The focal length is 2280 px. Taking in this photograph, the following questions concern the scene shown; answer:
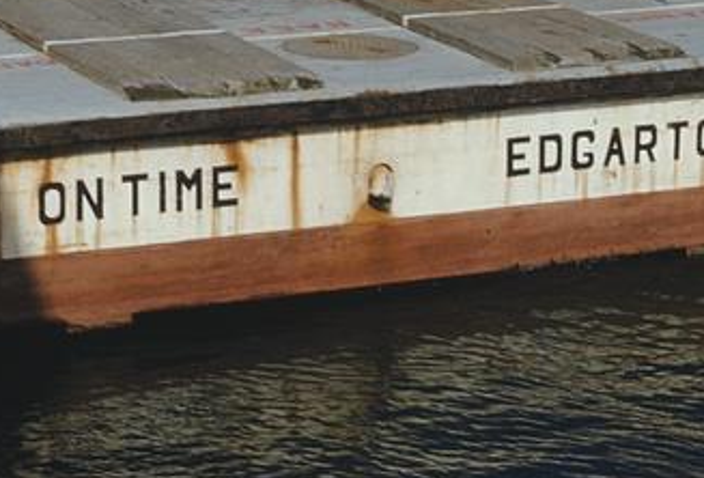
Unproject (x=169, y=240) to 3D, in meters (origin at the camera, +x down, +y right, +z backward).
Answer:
(0.00, -1.06, -13.25)

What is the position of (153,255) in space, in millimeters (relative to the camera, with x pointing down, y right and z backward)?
(91, -1143, -13257)

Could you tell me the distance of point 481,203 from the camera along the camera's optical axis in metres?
13.9

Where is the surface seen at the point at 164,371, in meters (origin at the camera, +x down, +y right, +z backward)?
(0.75, -1.07, -13.12)

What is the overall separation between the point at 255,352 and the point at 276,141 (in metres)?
1.24

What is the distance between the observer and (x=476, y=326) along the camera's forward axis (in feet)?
45.1

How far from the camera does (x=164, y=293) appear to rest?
1339 centimetres

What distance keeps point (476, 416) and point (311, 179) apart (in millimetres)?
1835

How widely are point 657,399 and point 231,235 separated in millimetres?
2642

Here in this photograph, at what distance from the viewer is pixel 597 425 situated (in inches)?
487

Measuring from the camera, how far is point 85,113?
12.7 m

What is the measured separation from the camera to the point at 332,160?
13423 mm

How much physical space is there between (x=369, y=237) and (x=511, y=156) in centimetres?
101

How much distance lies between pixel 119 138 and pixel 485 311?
2.62m

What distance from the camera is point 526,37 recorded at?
47.0 feet

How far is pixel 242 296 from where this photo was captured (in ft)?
44.4

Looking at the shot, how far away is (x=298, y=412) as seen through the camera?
12.6m

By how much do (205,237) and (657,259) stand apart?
3.14m
